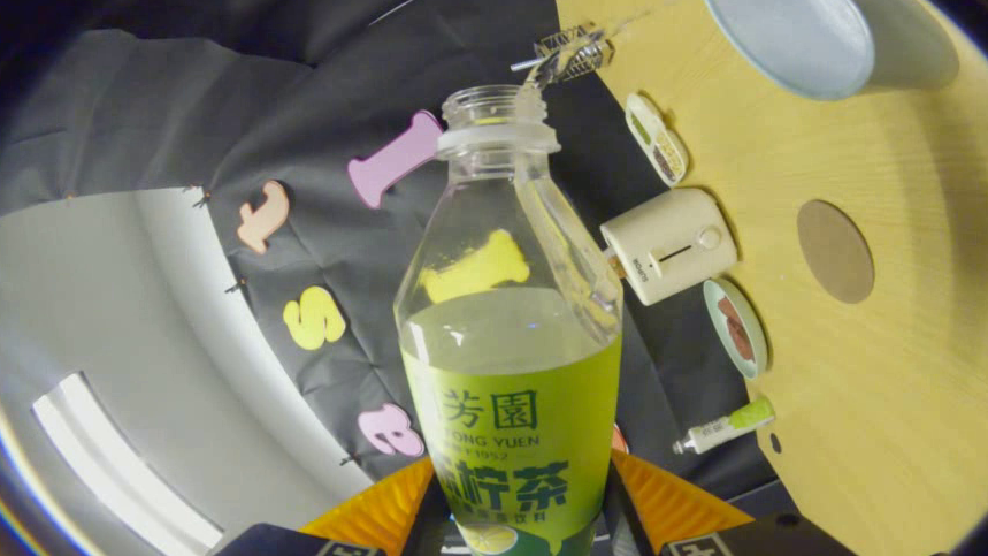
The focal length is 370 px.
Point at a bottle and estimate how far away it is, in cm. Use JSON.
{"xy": [508, 304], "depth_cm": 8.0}
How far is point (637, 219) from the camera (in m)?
0.565
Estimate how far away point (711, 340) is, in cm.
79.1
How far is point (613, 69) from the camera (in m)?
0.554
